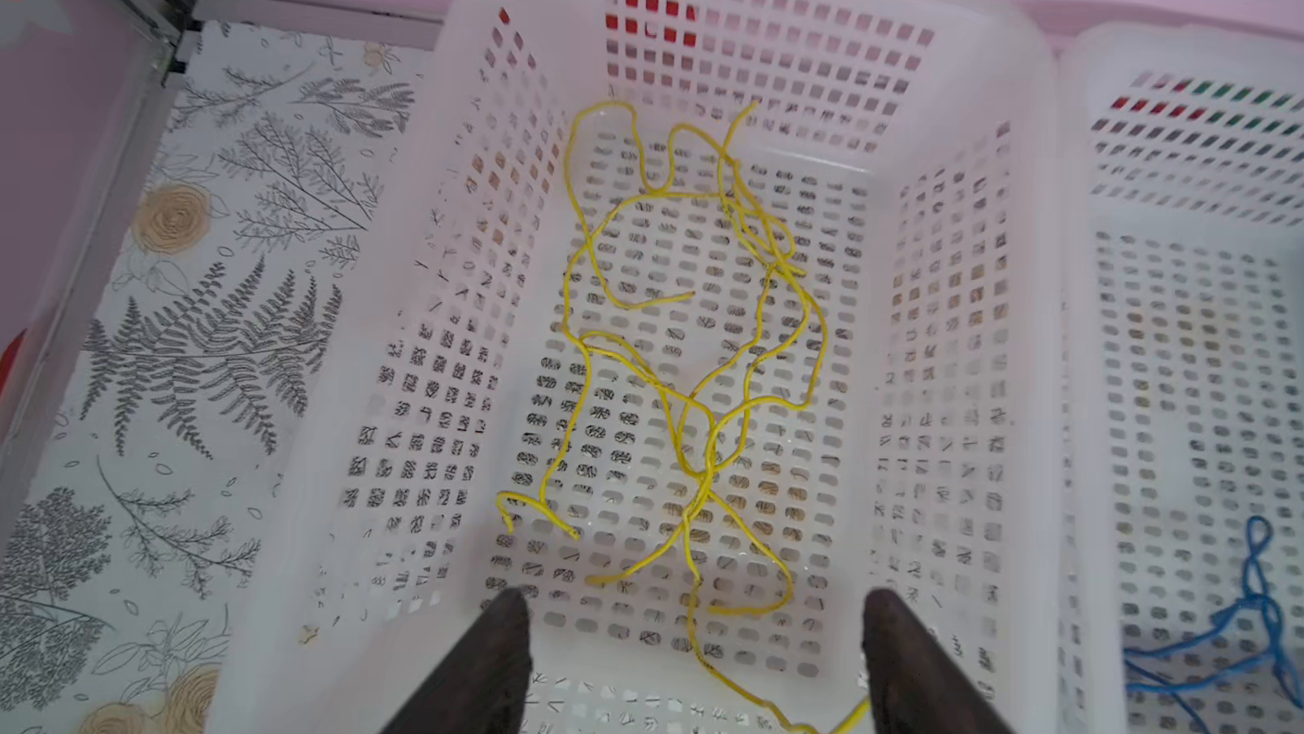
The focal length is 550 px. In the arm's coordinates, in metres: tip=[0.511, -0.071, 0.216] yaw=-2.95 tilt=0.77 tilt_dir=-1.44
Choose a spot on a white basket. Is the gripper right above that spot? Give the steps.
White basket: at (894, 145)
Going straight down, the gripper lands at: (670, 536)
Gap right in the picture ≈ 0.127 m
Gap up in the picture ≈ 0.199 m
Picture right, in the arm's axes = (cos(yaw), sin(yaw)) = (cos(-2.95), sin(-2.95)) = (-0.982, -0.190)
Picture up, in the arm's axes = (-sin(yaw), cos(yaw)) = (0.190, -0.982)
Move = gap right × picture right + gap up × picture up = 0.127 × (-0.982, -0.190) + 0.199 × (0.190, -0.982) = (-0.087, -0.220) m
Goal = tip + move = (0.511, -0.071) + (-0.087, -0.220) = (0.424, -0.291) m
Length of the move = √((-0.087)² + (-0.220)²) = 0.237 m
Lined up (within 0.02 m)? 0.237 ≥ 0.02, so no
